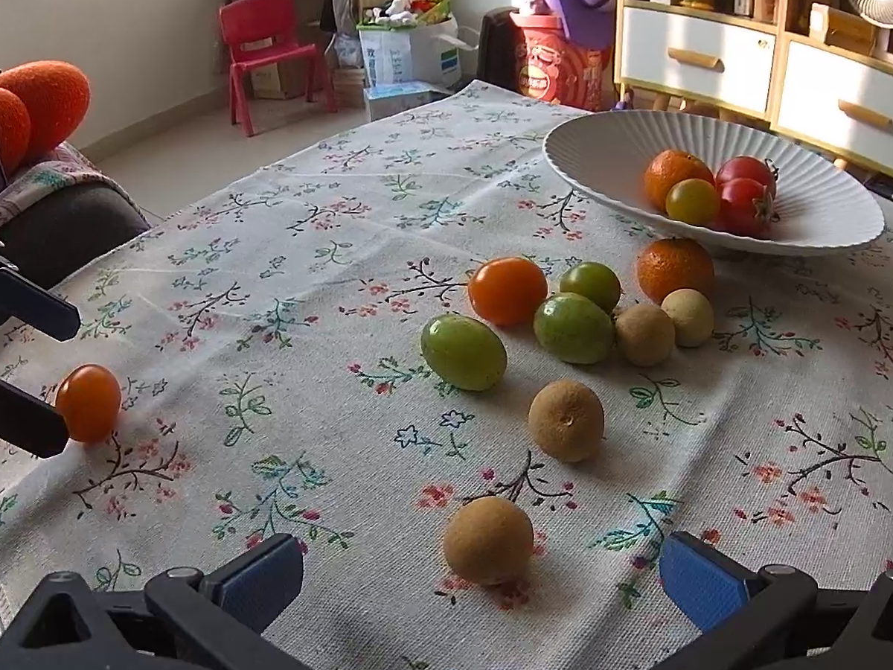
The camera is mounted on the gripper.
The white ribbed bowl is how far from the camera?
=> approximately 0.333 metres
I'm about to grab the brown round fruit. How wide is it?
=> approximately 0.024 metres
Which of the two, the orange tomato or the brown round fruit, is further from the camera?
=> the orange tomato
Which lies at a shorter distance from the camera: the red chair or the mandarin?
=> the mandarin
